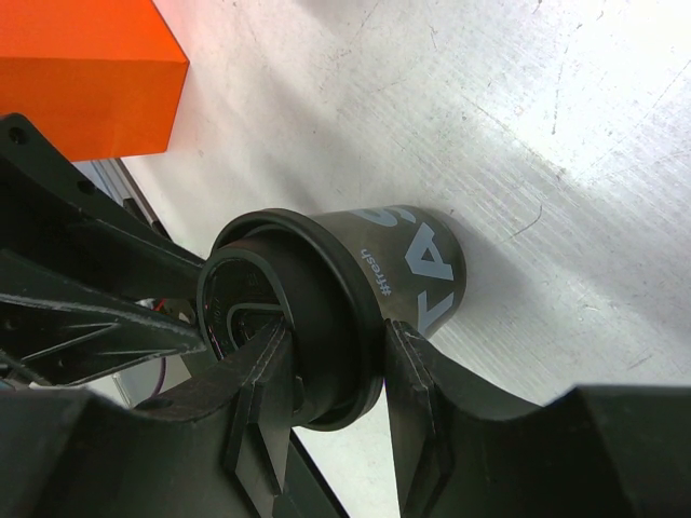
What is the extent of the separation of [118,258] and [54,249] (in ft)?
0.097

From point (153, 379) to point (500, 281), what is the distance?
613mm

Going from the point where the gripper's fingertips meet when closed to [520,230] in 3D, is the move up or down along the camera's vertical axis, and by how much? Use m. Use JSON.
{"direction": "up", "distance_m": 0.031}

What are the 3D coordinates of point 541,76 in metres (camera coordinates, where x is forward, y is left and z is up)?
(0.163, -0.077, 0.070)

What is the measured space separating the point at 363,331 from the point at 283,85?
0.652 ft

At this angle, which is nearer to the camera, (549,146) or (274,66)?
(549,146)

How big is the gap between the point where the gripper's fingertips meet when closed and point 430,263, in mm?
54

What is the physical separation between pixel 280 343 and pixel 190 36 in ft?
1.042

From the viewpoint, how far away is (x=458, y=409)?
0.067 metres

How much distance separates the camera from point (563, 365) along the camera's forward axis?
18.7cm

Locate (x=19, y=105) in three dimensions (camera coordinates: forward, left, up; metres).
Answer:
(0.296, 0.228, 0.107)

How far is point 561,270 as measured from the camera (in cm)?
17.7

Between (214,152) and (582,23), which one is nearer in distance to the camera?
(582,23)

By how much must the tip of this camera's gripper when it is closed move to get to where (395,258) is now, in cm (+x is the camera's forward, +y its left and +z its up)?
(1.4, -2.3, 1.8)

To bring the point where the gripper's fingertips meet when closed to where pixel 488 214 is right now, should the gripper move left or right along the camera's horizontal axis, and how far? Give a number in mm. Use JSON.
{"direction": "right", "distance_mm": 69}

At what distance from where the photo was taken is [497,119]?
0.180 meters

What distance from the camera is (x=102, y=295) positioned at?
17.0 centimetres

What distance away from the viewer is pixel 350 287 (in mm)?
133

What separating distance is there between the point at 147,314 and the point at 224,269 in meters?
0.045

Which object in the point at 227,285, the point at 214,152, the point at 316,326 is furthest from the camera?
the point at 214,152

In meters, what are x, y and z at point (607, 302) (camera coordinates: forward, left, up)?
(0.167, -0.105, -0.018)

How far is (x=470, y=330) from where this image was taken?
0.714 ft

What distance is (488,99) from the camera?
181 millimetres

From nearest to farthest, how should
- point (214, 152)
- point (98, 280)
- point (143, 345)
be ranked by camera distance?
point (143, 345), point (98, 280), point (214, 152)

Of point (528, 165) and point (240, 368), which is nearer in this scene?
point (240, 368)

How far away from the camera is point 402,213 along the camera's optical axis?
0.646 feet

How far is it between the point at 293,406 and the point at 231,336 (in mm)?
45
